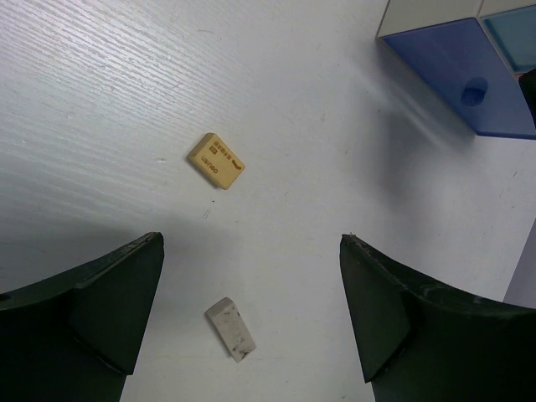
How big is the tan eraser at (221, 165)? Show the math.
Physical size ≈ 3.4 cm
Opposite edges: (198, 143), (235, 179)
Size in the image = √((235 - 198)² + (179 - 143)²) = 52 px
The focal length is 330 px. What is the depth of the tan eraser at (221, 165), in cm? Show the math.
Depth = focal length × physical size / size in the image = 330 × 3.4 / 52 = 21.6 cm
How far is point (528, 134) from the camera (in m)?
0.339
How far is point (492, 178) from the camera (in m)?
0.468
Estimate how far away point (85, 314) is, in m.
0.086
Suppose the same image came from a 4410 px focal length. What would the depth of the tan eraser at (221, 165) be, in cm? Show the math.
Depth = focal length × physical size / size in the image = 4410 × 3.4 / 52 = 288.3 cm
